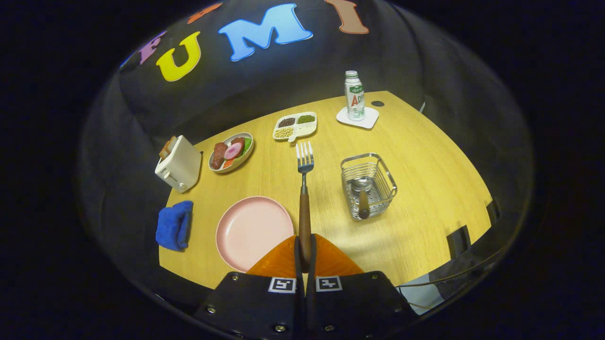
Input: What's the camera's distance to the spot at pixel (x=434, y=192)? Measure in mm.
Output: About 255 millimetres
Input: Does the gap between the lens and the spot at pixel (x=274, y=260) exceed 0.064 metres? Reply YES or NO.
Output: YES
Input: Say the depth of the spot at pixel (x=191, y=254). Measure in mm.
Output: About 289 millimetres
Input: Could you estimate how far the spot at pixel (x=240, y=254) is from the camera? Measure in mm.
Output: About 275 millimetres
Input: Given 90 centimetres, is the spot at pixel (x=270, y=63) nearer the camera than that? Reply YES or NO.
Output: YES
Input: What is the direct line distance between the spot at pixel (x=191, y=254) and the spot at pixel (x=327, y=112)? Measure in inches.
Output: About 28.3 inches
